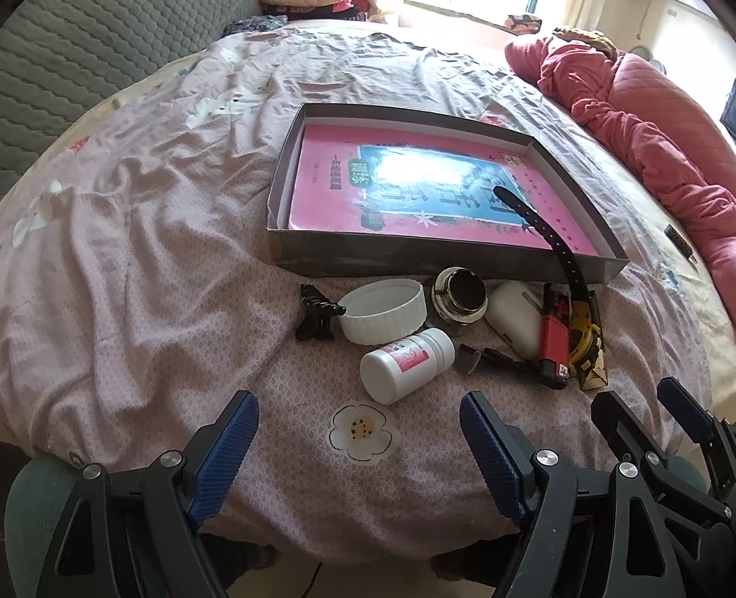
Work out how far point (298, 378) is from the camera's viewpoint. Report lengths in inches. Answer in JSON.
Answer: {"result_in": 6.1}
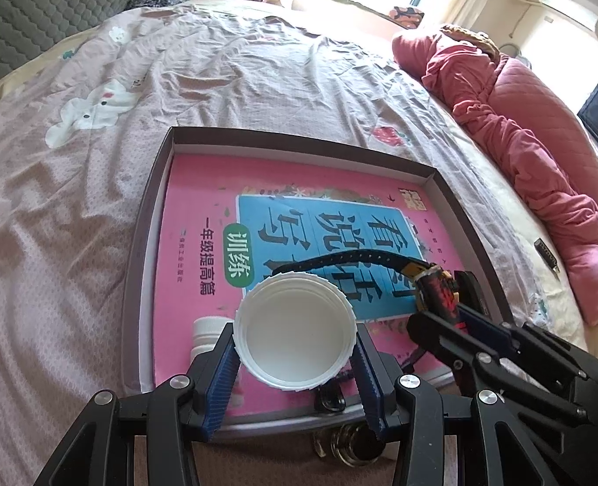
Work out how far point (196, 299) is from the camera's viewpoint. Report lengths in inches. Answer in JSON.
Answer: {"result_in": 6.2}
